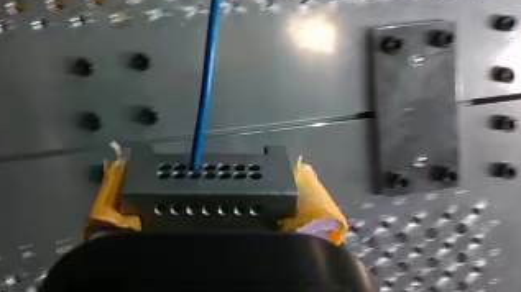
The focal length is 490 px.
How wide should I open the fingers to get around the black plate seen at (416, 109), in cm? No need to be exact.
5 cm
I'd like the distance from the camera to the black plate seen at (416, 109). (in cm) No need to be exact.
29 cm
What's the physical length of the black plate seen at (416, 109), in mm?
100 mm
